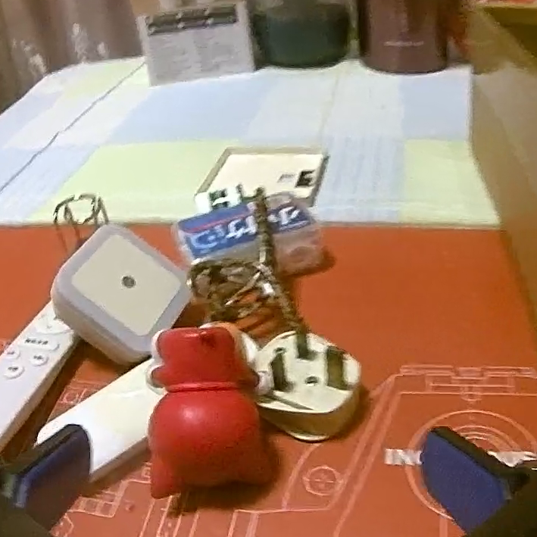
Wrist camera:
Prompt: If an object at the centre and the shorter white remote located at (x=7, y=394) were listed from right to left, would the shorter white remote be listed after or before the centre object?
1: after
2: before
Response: 1

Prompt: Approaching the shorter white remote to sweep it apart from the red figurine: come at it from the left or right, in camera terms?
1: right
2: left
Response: 1

